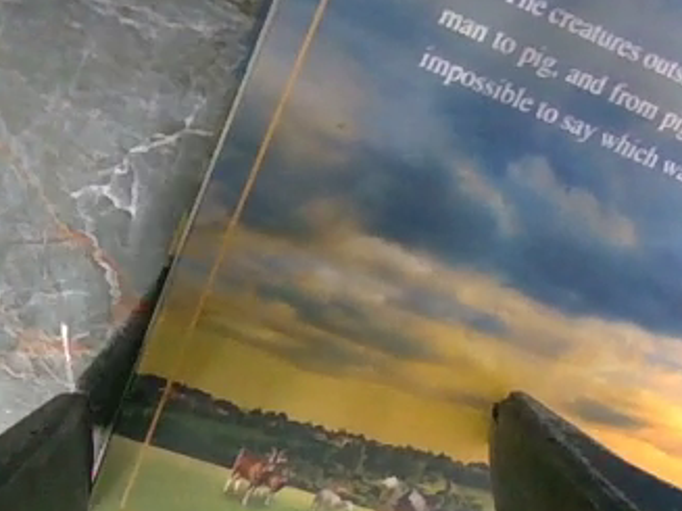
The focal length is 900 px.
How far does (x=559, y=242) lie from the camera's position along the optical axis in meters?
0.146

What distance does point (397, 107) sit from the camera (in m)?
0.138

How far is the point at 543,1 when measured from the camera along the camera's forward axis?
136 mm

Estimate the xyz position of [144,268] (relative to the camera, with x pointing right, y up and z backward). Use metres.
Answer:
(-0.032, -0.002, -0.144)

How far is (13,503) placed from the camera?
10.1cm

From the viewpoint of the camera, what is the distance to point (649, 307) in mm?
151

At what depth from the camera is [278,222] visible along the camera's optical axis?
14.1cm

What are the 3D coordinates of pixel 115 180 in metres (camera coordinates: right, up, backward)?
(-0.035, 0.011, -0.139)

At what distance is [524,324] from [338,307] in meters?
0.031

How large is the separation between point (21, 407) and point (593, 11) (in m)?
0.111

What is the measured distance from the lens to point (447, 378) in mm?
150

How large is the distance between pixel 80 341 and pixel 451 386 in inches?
2.44

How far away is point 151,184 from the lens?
0.139 metres

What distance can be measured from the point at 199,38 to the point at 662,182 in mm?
76

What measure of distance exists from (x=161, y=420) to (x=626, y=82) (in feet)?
0.298

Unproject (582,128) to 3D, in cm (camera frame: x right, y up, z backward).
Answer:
(3.7, 1.9, -14.2)

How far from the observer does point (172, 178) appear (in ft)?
0.458

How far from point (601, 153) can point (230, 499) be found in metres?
0.083
